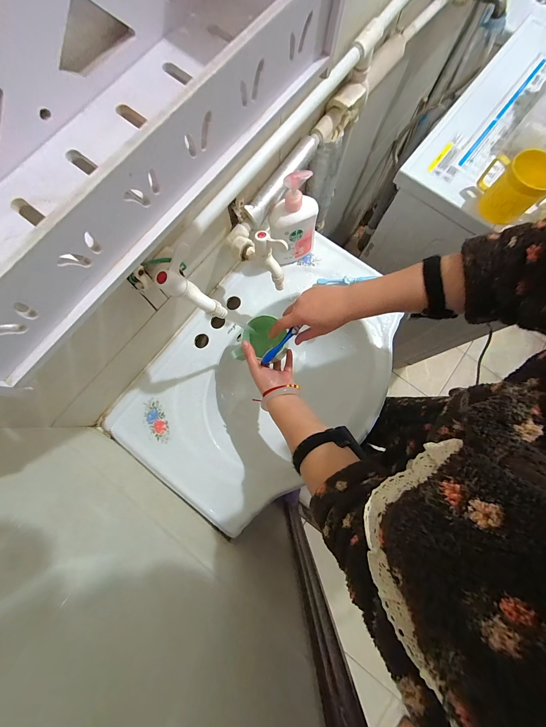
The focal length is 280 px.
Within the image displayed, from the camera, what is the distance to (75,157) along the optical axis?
21.3 centimetres

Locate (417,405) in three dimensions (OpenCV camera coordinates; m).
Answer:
(0.386, 0.111, 0.749)

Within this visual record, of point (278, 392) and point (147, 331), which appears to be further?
point (147, 331)

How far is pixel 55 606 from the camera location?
23.4cm

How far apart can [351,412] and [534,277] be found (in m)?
0.381

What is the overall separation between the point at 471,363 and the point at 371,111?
1168mm

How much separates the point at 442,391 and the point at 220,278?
1272 millimetres

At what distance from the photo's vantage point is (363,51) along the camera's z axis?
0.449 metres

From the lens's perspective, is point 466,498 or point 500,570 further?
point 466,498

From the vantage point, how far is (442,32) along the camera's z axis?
0.783 m

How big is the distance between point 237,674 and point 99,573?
0.568ft

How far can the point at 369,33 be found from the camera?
1.471 ft

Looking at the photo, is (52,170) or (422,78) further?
(422,78)

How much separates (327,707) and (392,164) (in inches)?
64.77

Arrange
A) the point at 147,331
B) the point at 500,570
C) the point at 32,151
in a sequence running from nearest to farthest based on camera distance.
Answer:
the point at 500,570
the point at 32,151
the point at 147,331

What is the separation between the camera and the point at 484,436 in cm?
18.2

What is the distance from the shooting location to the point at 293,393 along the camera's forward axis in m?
0.482

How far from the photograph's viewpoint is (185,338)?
0.593 meters

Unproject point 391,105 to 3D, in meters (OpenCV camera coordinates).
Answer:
(0.423, -0.917, 0.998)

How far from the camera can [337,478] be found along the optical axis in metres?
0.346

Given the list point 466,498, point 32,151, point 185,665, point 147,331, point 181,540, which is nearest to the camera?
point 466,498

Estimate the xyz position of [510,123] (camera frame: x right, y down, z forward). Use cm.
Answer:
(52.6, -53.4, 62.3)
